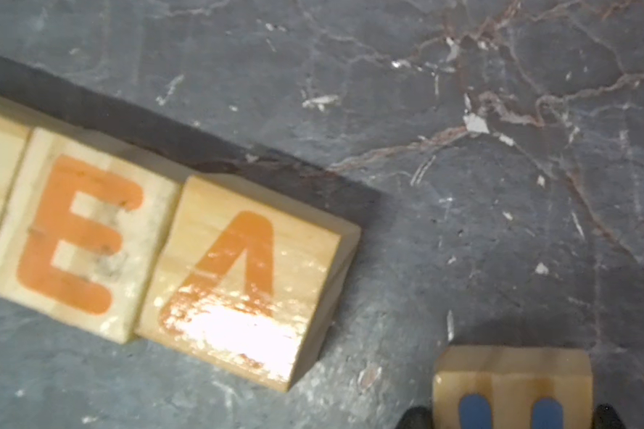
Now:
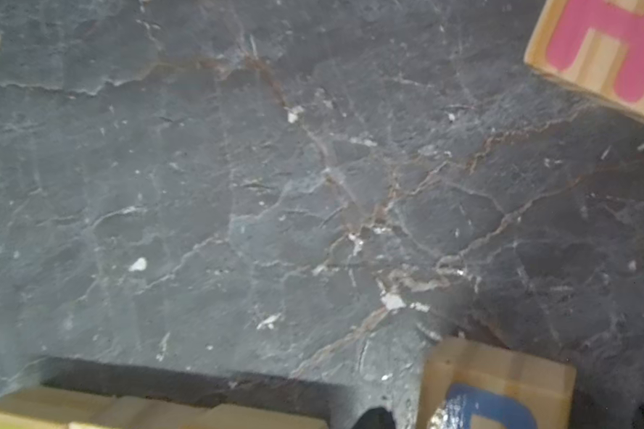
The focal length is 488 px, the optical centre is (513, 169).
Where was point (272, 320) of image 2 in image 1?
[324, 101]
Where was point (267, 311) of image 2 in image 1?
[321, 90]
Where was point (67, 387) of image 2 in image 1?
[12, 98]
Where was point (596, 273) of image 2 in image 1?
out of view
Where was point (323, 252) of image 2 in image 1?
[410, 47]
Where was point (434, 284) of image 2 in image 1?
[527, 119]
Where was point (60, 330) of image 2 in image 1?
[22, 28]
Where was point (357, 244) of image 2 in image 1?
[453, 51]
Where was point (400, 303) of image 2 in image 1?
[483, 128]
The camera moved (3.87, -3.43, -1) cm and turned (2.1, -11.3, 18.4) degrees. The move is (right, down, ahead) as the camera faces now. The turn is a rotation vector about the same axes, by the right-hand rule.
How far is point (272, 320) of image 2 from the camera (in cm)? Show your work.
In image 1: (324, 101)
Lens distortion: small, but non-square pixels can throw off triangulation
Depth by eye ~ 12.0 cm
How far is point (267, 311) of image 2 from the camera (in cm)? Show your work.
In image 1: (321, 90)
Lens distortion: small, but non-square pixels can throw off triangulation
Depth by eye ~ 12.0 cm
